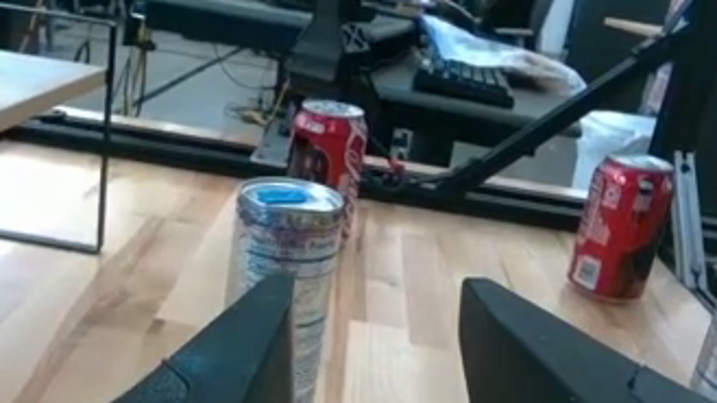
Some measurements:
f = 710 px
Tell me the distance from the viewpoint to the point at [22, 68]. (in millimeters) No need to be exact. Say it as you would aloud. four hundred fifty-nine millimetres
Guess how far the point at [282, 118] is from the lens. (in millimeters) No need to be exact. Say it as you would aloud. eight hundred eighty-six millimetres
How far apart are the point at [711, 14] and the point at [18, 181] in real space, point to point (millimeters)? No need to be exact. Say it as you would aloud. six hundred ninety-five millimetres
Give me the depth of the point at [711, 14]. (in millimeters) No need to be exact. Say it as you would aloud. seven hundred nine millimetres
